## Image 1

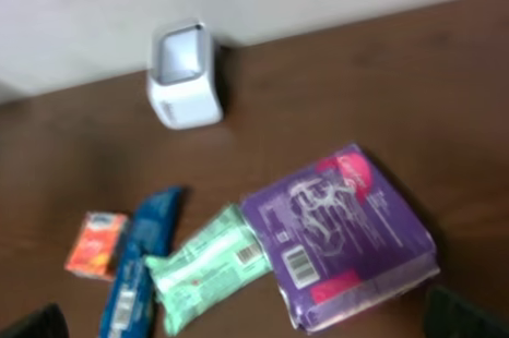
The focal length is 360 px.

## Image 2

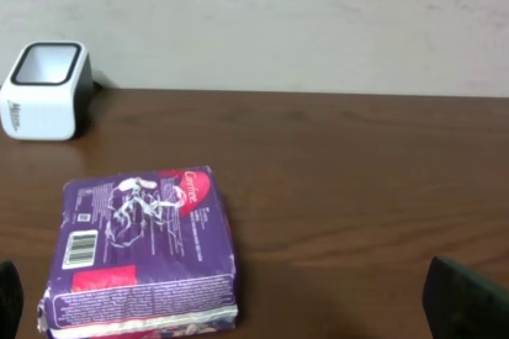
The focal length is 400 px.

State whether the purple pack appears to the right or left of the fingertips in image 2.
Left

